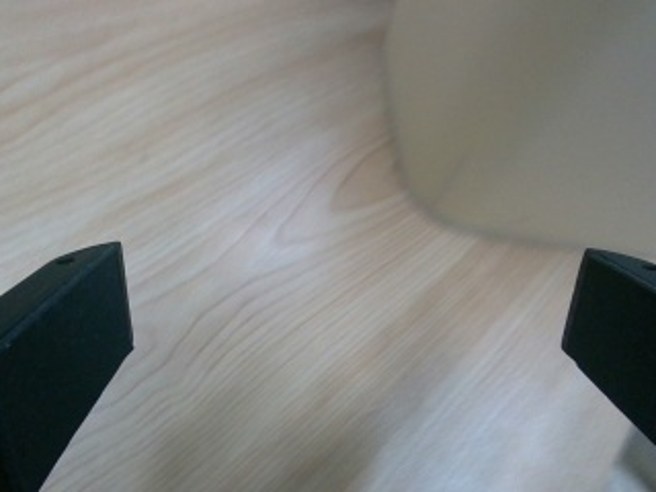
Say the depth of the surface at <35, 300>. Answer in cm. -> I'd estimate 6.2 centimetres.
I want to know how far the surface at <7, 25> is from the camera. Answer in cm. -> I'd estimate 19.2 centimetres.
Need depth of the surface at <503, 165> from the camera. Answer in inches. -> The surface at <503, 165> sits about 6.6 inches away.
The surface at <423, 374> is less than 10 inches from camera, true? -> yes
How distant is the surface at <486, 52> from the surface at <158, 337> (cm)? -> Around 14.1 centimetres, point to point.
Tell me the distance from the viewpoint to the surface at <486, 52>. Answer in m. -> Roughly 0.151 metres.
